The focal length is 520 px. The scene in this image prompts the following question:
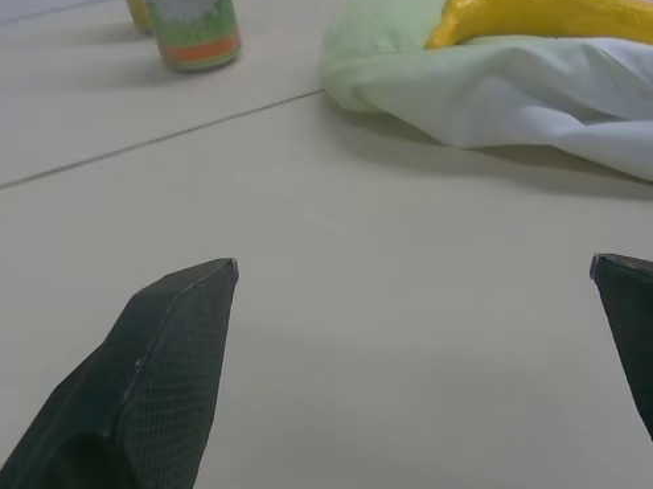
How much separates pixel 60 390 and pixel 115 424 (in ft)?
0.035

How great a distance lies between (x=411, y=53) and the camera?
10.25 inches

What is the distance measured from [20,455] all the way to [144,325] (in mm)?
20

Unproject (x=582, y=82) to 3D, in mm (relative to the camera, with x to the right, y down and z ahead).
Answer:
(111, -70, 218)

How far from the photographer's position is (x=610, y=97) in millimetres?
217

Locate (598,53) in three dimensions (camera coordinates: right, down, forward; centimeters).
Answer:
(11.5, -8.1, 21.1)

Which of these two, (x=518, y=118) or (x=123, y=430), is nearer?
(x=123, y=430)

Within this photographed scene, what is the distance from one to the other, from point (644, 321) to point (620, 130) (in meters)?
0.167

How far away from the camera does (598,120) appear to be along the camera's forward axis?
225mm

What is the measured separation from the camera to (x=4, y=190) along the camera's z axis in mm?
285

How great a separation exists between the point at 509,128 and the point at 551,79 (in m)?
0.027

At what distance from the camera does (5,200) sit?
277 millimetres

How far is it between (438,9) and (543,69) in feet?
0.369

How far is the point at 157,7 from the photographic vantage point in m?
0.361

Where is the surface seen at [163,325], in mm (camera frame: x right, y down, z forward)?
(-21, 11, 70)

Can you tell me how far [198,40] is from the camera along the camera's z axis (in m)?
0.373

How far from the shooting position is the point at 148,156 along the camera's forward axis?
29.8 centimetres

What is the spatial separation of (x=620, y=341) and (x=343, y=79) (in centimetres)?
21.7

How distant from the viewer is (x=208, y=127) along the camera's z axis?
0.319 meters
